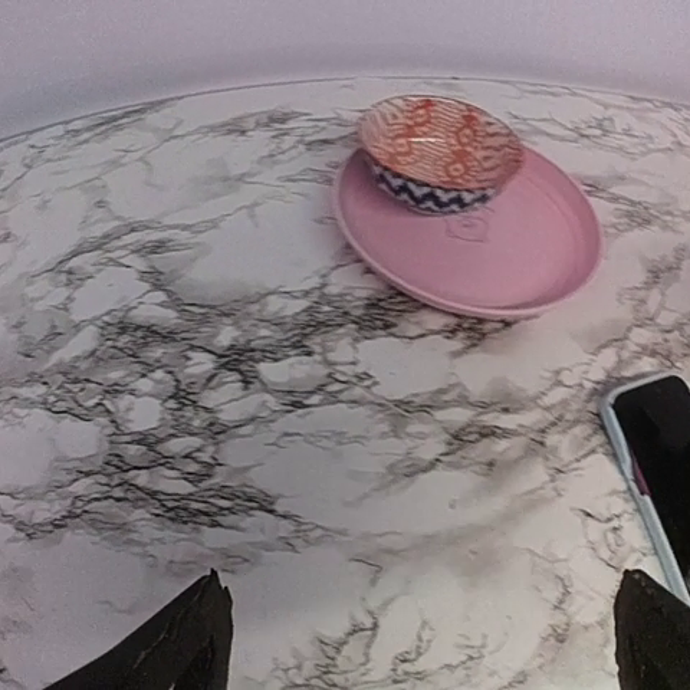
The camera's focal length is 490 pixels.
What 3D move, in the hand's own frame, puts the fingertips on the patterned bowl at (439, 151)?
1.5 centimeters right / 8.3 centimeters up / 33.7 centimeters forward
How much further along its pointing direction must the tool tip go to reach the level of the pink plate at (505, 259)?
about 27.4 centimeters
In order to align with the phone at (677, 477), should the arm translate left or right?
right
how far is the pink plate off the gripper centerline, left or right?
6.1 centimeters right
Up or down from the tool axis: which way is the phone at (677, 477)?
down
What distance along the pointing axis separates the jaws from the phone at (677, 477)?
about 14.4 centimeters
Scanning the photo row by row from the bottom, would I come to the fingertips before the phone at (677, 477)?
yes
